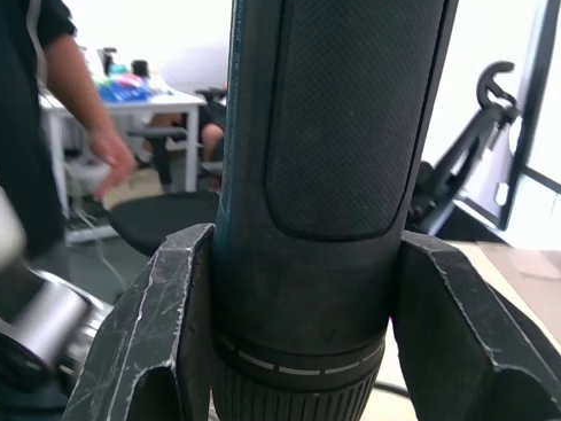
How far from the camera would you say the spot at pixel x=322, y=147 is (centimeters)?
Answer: 6.8
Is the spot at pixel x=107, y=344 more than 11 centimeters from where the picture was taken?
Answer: No.
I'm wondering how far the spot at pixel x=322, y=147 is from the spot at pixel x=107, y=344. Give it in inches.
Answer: 1.6
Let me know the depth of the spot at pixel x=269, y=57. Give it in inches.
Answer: 2.5
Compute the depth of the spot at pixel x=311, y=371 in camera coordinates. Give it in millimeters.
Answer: 86
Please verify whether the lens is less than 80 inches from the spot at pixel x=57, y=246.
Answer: Yes.
